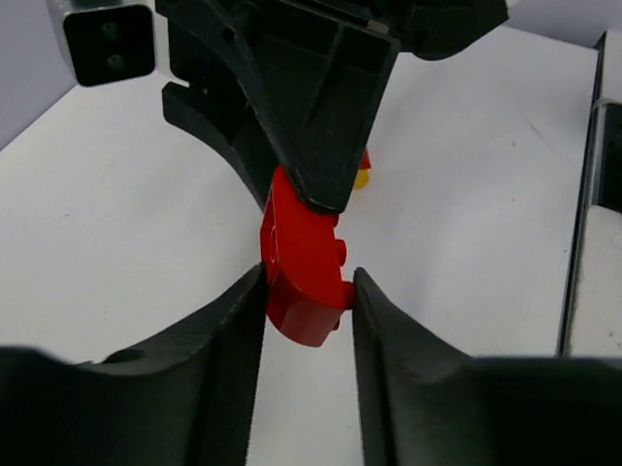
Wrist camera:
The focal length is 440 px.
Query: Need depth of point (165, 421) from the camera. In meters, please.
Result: 0.061 meters.
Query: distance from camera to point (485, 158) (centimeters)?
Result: 56.7 centimeters or so.
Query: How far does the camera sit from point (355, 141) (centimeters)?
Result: 15.7 centimeters or so.
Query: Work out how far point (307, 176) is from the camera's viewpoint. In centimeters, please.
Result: Its depth is about 14.6 centimeters.
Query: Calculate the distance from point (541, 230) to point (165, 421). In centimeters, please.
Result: Close to 53.4 centimeters.
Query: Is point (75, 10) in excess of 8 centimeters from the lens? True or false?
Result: true
